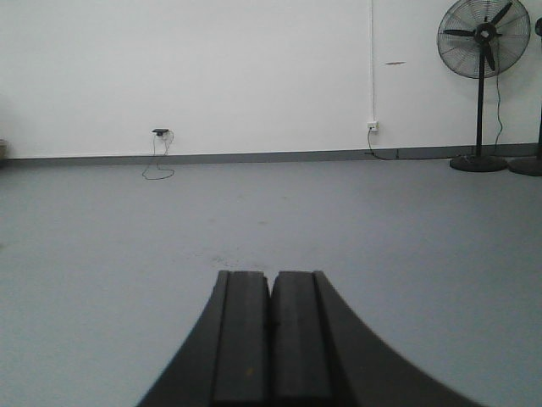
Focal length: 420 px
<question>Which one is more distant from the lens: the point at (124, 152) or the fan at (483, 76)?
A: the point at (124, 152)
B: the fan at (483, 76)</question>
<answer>A</answer>
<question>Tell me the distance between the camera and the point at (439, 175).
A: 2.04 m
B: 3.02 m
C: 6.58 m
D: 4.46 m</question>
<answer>B</answer>
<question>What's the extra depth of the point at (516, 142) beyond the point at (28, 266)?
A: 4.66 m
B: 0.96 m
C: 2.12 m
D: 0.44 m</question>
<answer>B</answer>
